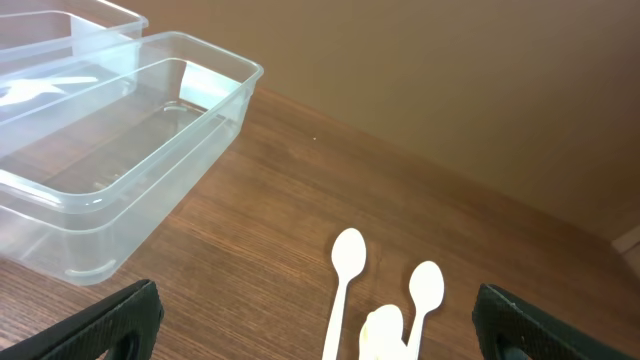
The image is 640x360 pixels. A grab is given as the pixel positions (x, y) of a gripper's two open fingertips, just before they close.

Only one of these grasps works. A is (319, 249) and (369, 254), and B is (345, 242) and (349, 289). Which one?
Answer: A

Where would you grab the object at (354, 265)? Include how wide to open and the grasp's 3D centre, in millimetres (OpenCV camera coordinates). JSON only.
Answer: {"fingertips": [[310, 254], [380, 267]], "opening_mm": 80, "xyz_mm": [31, 85, 338]}

